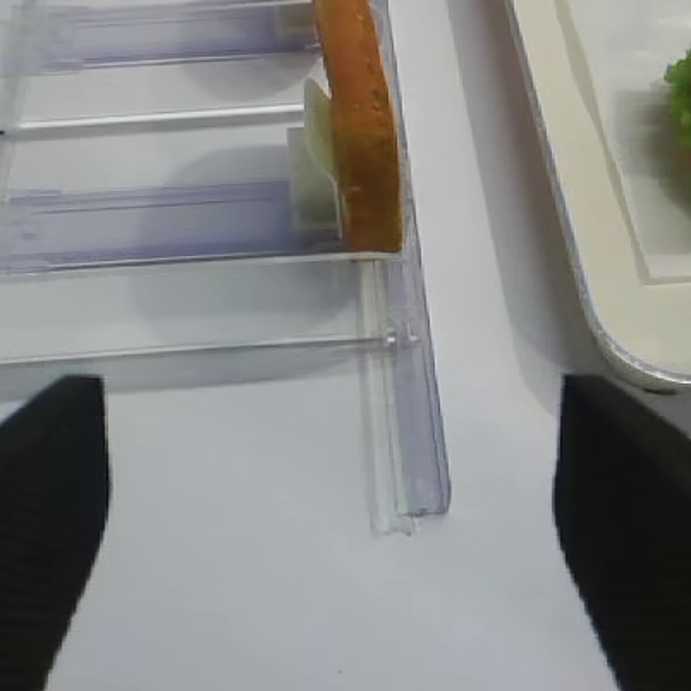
How much space is there between your fingertips and the tray @ 587,281? In millimetres, please. 207 mm
